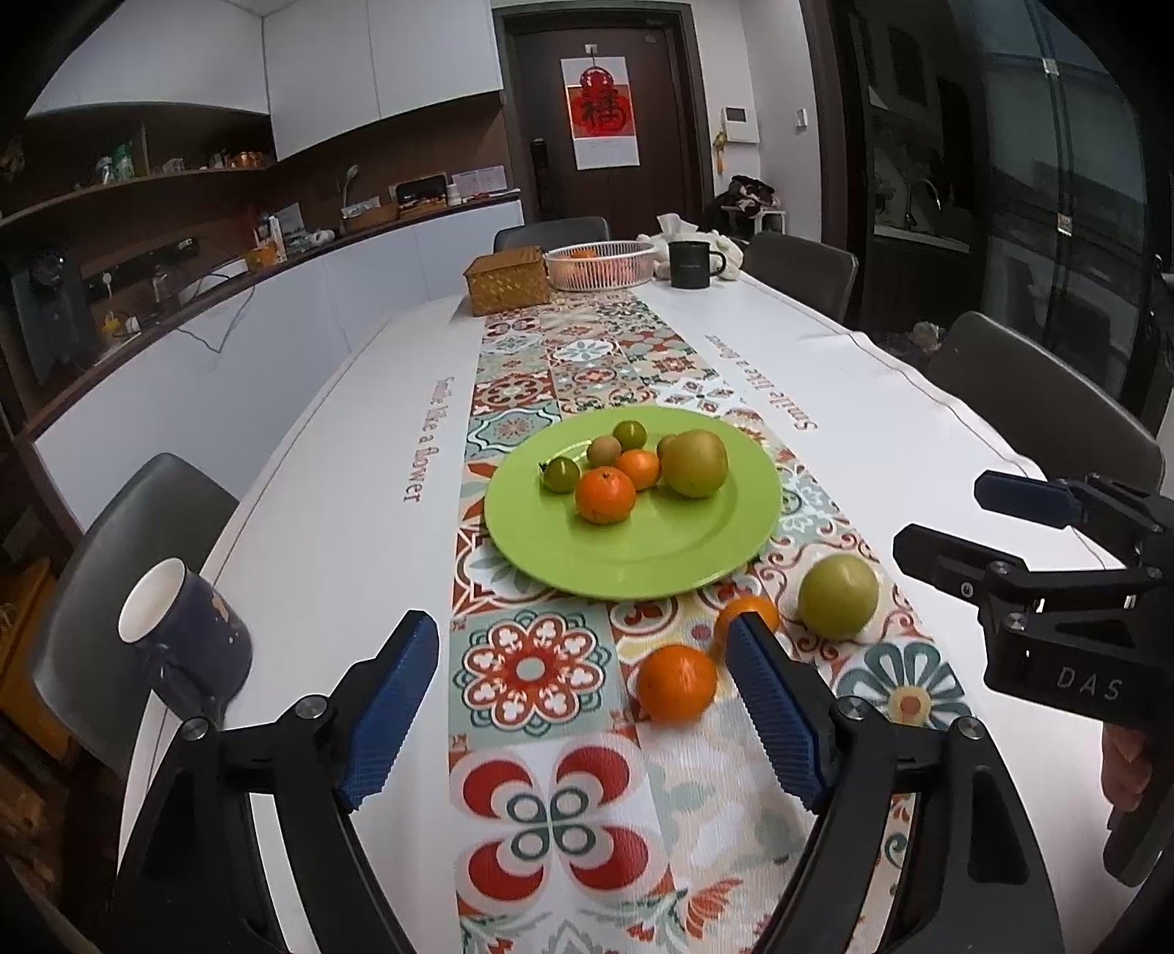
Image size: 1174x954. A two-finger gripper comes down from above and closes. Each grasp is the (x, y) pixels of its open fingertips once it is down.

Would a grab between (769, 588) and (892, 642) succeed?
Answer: Yes

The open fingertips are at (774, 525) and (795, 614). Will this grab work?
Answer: No

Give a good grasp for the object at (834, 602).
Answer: [[784, 586], [883, 634]]

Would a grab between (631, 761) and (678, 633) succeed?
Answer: Yes

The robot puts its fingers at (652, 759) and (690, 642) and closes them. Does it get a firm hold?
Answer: Yes

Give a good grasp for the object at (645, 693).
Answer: [[616, 692], [733, 701]]

